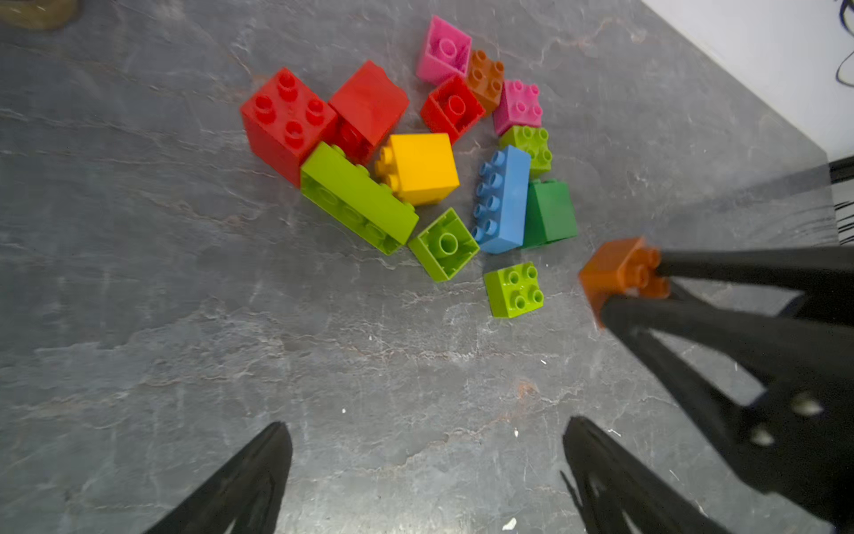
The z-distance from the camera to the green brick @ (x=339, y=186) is 6 inches.
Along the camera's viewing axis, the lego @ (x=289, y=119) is 6 inches out.
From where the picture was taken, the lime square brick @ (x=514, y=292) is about 8 inches away.
